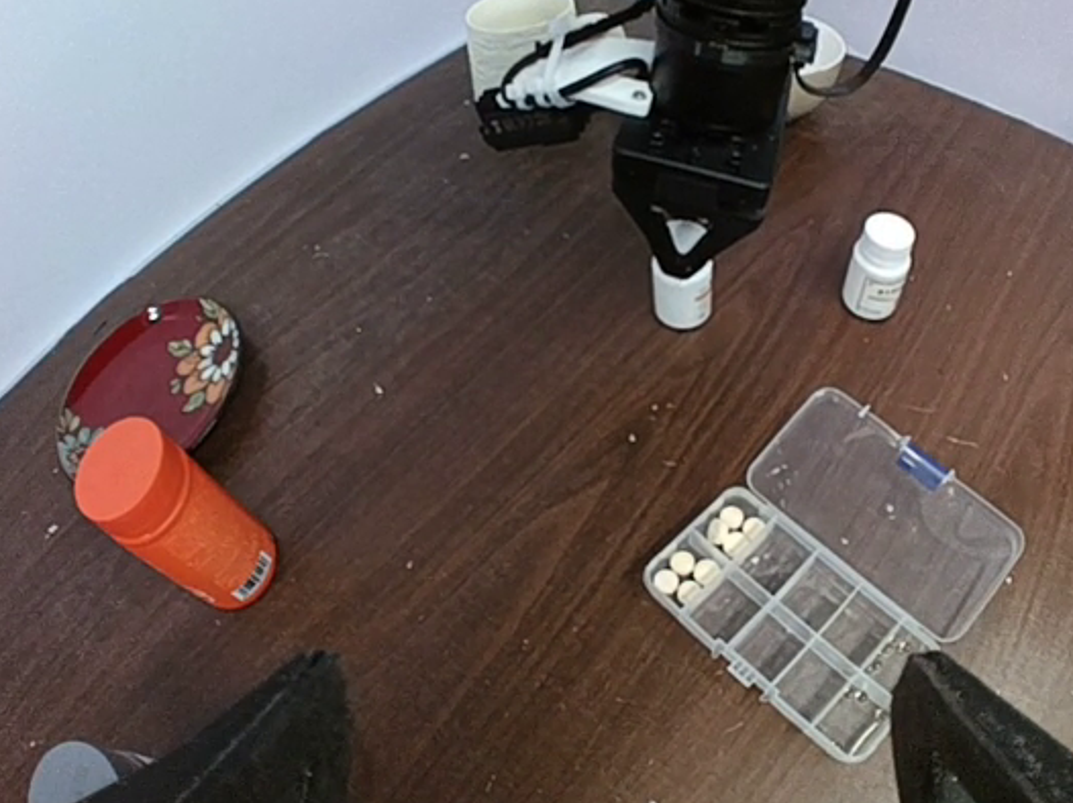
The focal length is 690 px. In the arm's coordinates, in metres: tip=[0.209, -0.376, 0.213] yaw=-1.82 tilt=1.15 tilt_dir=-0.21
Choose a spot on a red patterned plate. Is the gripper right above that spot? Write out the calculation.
Red patterned plate: at (170, 365)
Spot straight below the gripper: (661, 790)
Error right in the image ≈ -0.324 m
Error up in the image ≈ 0.229 m
Image right, in the arm's axes = (cos(yaw), sin(yaw)) = (cos(-1.82), sin(-1.82)) = (-0.247, -0.969)
Image up, in the arm's axes = (-sin(yaw), cos(yaw)) = (0.969, -0.247)
Move = error right * image right + error up * image up = -0.324 * (-0.247, -0.969) + 0.229 * (0.969, -0.247) = (0.302, 0.257) m
New position = tip + move = (0.209, -0.376) + (0.302, 0.257) = (0.511, -0.119) m
Length of the move = sqrt(0.302^2 + 0.257^2) = 0.397 m
Lined up (within 0.02 m)? 0.397 >= 0.02, so no
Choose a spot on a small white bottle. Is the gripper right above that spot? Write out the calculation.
Small white bottle: at (880, 257)
Spot straight below the gripper: (661, 790)
Error right in the image ≈ 0.128 m
Error up in the image ≈ 0.246 m
Image right, in the arm's axes = (cos(yaw), sin(yaw)) = (cos(-1.82), sin(-1.82)) = (-0.247, -0.969)
Image up, in the arm's axes = (-sin(yaw), cos(yaw)) = (0.969, -0.247)
Move = error right * image right + error up * image up = 0.128 * (-0.247, -0.969) + 0.246 * (0.969, -0.247) = (0.207, -0.185) m
New position = tip + move = (0.209, -0.376) + (0.207, -0.185) = (0.416, -0.561) m
Length of the move = sqrt(0.207^2 + (-0.185)^2) = 0.278 m
Lined up (within 0.02 m)? 0.278 >= 0.02, so no
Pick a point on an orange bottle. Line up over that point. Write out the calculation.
Orange bottle: at (156, 502)
Spot straight below the gripper: (661, 790)
Error right in the image ≈ -0.198 m
Error up in the image ≈ 0.082 m
Image right, in the arm's axes = (cos(yaw), sin(yaw)) = (cos(-1.82), sin(-1.82)) = (-0.247, -0.969)
Image up, in the arm's axes = (-sin(yaw), cos(yaw)) = (0.969, -0.247)
Move = error right * image right + error up * image up = -0.198 * (-0.247, -0.969) + 0.082 * (0.969, -0.247) = (0.128, 0.172) m
New position = tip + move = (0.209, -0.376) + (0.128, 0.172) = (0.337, -0.204) m
Length of the move = sqrt(0.128^2 + 0.172^2) = 0.214 m
Lined up before the move (within 0.02 m)? 0.214 >= 0.02, so no
